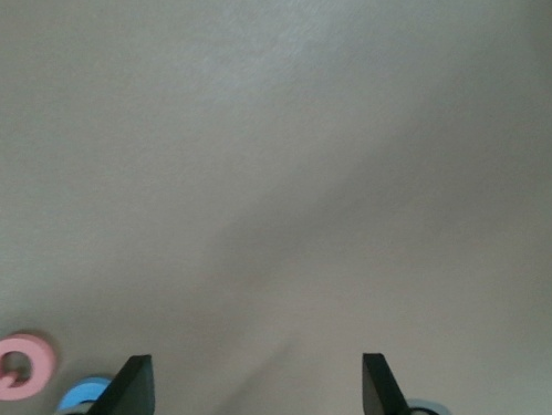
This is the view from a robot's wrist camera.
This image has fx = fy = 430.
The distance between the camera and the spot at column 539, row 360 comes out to 28.5cm.
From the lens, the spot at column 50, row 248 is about 22.3cm away.
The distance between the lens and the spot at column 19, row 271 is 22.0cm.
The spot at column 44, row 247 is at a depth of 22.2cm.
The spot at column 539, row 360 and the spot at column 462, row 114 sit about 17.6cm from each other.
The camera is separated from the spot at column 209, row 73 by 23.3cm.
